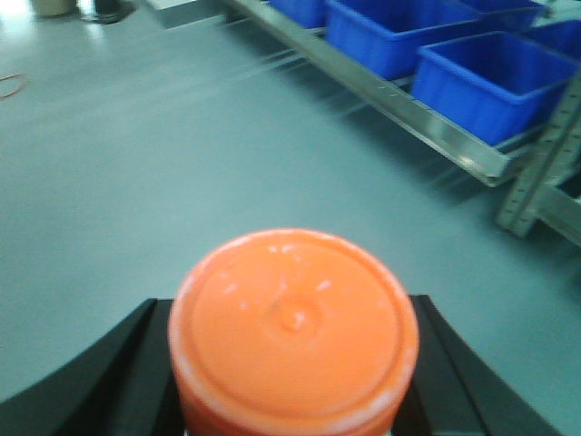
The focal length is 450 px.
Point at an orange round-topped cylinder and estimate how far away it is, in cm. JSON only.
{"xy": [292, 318], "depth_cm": 8.7}
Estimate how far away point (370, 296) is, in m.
0.09
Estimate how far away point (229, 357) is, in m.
0.08
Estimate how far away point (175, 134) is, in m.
1.84
